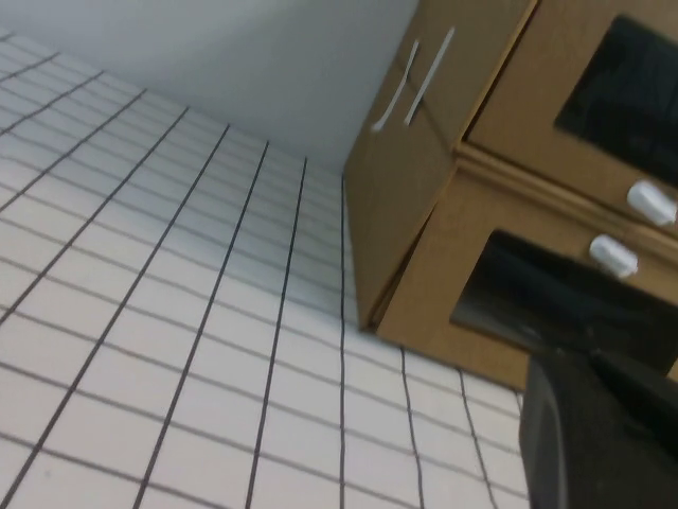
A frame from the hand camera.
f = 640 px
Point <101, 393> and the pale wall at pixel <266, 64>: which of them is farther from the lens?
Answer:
the pale wall at pixel <266, 64>
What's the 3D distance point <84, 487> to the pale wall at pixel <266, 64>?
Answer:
Somewhere around 52.1 cm.
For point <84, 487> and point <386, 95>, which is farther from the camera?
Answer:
I think point <386, 95>.
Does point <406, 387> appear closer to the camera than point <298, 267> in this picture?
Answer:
Yes
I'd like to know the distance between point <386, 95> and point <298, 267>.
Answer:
24.2 cm or so.
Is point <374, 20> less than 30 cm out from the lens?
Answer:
No
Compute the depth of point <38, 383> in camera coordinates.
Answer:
Point <38, 383> sits about 30.3 cm away.
